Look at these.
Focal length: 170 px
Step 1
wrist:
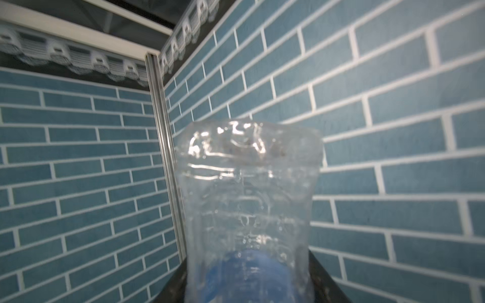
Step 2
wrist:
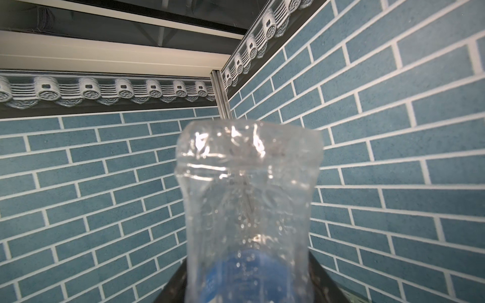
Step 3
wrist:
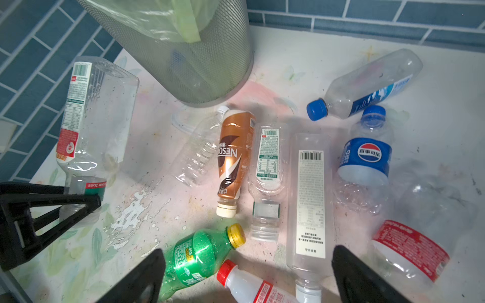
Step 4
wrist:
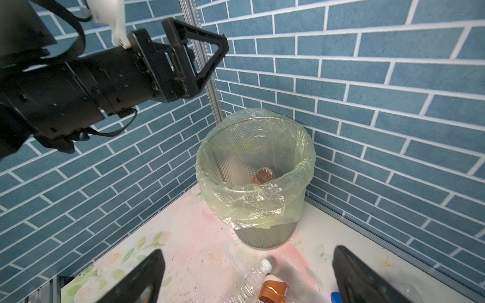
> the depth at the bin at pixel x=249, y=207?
28.9 cm
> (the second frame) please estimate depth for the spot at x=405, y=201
28.2 cm
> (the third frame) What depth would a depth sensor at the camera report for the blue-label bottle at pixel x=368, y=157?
22.3 cm
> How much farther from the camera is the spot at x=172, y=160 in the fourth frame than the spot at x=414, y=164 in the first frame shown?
50.3 cm
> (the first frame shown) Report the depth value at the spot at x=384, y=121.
21.0 cm
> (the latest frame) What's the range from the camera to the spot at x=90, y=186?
52.8 cm
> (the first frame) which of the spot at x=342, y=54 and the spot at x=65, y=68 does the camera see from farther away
the spot at x=65, y=68
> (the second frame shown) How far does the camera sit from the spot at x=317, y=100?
36.7 cm
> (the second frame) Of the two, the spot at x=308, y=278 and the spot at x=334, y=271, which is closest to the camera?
the spot at x=308, y=278
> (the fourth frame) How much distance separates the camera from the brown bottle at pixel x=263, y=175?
53.4 cm
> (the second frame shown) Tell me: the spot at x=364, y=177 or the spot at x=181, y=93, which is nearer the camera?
the spot at x=364, y=177
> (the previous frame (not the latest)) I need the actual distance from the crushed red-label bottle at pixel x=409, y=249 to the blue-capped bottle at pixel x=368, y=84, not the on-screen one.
21.3 cm
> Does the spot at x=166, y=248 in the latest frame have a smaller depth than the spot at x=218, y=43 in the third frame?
nope
